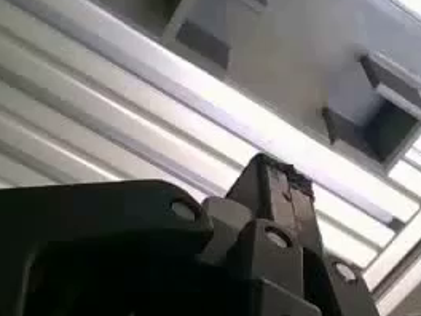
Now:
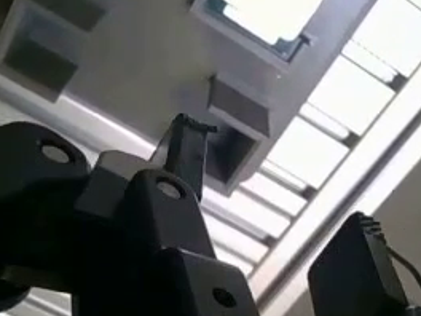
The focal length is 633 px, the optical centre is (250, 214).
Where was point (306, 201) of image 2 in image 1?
out of view
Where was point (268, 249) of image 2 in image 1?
[395, 234]
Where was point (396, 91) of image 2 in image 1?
out of view
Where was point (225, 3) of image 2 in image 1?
out of view
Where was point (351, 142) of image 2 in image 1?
out of view
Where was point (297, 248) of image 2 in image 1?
out of view
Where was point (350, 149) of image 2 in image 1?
out of view
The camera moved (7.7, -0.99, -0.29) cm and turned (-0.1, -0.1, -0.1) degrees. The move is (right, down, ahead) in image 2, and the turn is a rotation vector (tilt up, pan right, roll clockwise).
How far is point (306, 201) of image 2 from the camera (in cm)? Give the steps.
In image 1: out of view, so can't triangulate
Depth by eye ≈ 36.8 cm
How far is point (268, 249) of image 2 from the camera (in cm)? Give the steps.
In image 1: (395, 234)
Lens distortion: small
Without the rotation = (395, 234) rotated by (0.1, 0.1, 0.1) degrees = (396, 233)
Disparity in x = 396 - 268 = 128 px
Pixels from centre = 396 - 250 = 146 px
Depth = (focal length × move right - pixels from centre × move ahead) / disparity = (633 × 7.7 - 146 × (-0.29)) / 128 = (4874.1 - (-42.34)) / 128 = 4916.44 / 128 = 38.4 cm
